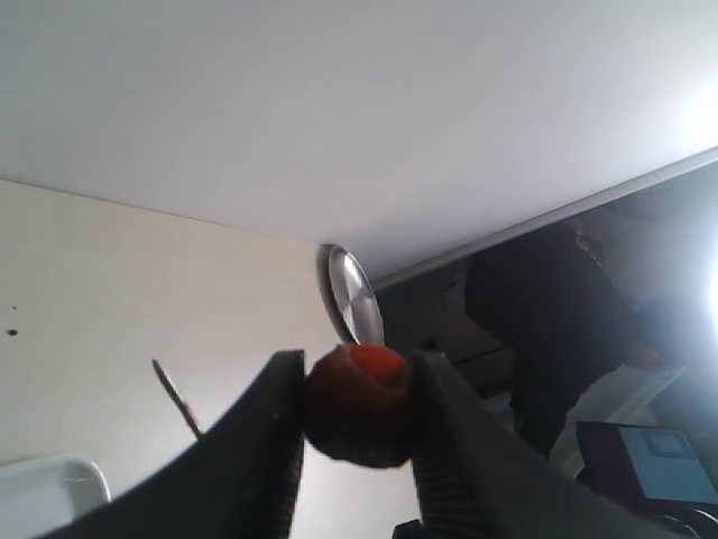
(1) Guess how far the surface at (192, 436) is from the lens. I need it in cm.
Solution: 46.6 cm
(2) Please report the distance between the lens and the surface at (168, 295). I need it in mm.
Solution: 509 mm
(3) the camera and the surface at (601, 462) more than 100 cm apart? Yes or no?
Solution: Yes
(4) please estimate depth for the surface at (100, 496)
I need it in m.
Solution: 0.356 m
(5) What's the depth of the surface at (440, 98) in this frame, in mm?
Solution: 518 mm
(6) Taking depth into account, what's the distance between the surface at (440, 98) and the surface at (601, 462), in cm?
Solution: 176.1 cm
